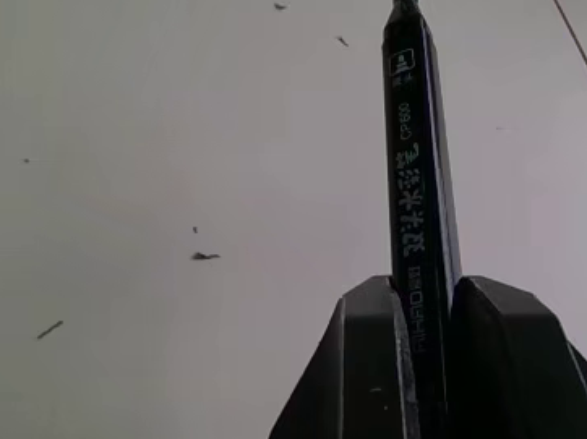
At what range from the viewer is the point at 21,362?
132mm

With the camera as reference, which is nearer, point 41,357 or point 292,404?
point 292,404

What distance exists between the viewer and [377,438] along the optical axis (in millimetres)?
59

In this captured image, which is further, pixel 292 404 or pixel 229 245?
pixel 229 245

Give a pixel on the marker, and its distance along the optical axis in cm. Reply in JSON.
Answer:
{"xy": [415, 159], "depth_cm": 9.5}

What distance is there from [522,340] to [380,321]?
0.016m

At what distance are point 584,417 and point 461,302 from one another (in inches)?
1.04

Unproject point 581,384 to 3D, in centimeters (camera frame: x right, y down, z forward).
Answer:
(3.0, 1.7, 6.3)

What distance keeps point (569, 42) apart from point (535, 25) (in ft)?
0.057

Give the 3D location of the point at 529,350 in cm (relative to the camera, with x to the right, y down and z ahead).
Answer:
(2.6, 1.4, 6.7)

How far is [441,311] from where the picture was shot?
0.083 m

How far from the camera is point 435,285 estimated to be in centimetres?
8.5

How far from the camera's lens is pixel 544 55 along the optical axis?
9.94 inches

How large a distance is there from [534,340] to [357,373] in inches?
0.79

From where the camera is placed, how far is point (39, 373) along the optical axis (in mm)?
132

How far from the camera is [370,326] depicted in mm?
72

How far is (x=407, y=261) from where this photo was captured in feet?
0.288
